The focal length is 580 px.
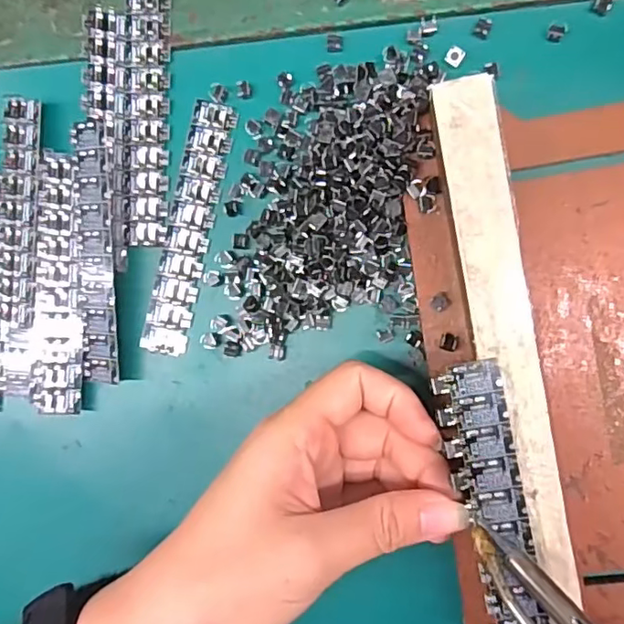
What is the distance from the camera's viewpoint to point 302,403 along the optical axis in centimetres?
20.7

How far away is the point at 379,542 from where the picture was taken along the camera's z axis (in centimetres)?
19.3

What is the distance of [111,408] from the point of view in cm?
26.4

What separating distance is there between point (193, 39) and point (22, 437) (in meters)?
0.191

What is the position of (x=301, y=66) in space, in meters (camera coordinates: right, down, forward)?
(-0.005, -0.102, 0.244)

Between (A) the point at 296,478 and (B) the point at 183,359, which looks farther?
(B) the point at 183,359

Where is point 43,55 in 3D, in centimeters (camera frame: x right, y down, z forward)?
(-11.9, -11.4, 26.3)

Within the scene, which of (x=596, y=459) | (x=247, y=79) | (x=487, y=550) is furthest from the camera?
(x=247, y=79)

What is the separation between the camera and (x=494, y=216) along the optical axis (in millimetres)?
198

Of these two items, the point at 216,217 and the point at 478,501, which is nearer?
the point at 478,501

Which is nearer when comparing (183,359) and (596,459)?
(596,459)

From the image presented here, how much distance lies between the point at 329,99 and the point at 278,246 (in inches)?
2.50

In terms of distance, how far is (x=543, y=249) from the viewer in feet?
0.738

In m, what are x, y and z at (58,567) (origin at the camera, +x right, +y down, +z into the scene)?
(-0.112, 0.113, 0.260)

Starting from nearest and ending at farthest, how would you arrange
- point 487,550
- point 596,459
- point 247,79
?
1. point 487,550
2. point 596,459
3. point 247,79

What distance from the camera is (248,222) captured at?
249 mm

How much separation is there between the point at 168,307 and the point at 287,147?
0.085 m

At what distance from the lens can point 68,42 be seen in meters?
0.262

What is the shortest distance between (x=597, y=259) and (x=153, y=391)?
0.629ft

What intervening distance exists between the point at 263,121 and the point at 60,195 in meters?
0.093

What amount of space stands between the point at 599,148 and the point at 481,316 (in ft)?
0.285

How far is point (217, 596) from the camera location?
0.599ft

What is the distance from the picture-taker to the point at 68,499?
264 millimetres
